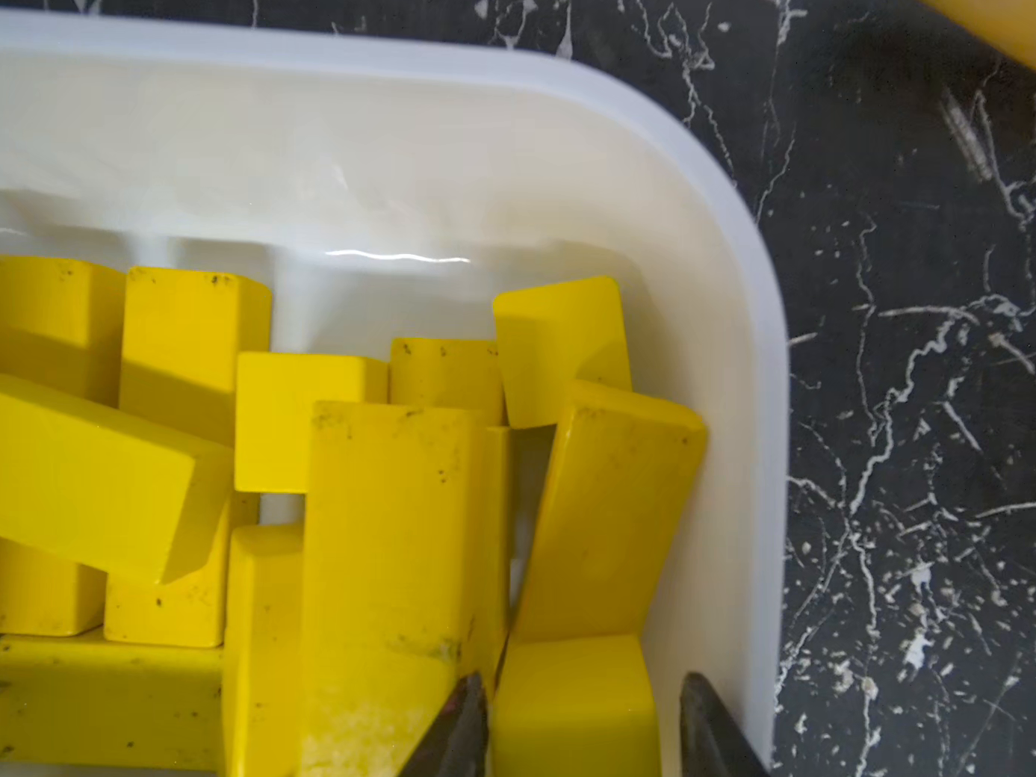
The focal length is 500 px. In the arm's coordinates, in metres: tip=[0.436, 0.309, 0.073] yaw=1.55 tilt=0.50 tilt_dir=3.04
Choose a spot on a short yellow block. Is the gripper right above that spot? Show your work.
Short yellow block: at (576, 744)
Where the gripper would land: (588, 702)
Gap right in the picture ≈ -0.003 m
Gap up in the picture ≈ -0.004 m
Picture right, in the arm's axes = (cos(yaw), sin(yaw)) = (cos(1.55), sin(1.55)) = (0.021, 1.000)
Picture up, in the arm's axes = (-sin(yaw), cos(yaw)) = (-1.000, 0.021)
Move = gap right × picture right + gap up × picture up = -0.003 × (0.021, 1.000) + (-0.004) × (-1.000, 0.021) = (0.004, -0.003) m
Goal = tip + move = (0.436, 0.309) + (0.004, -0.003) = (0.440, 0.306) m
Distance to move = √(0.004² + (-0.003)²) = 0.005 m
Lined up (within 0.02 m)? 0.005 < 0.02, so yes
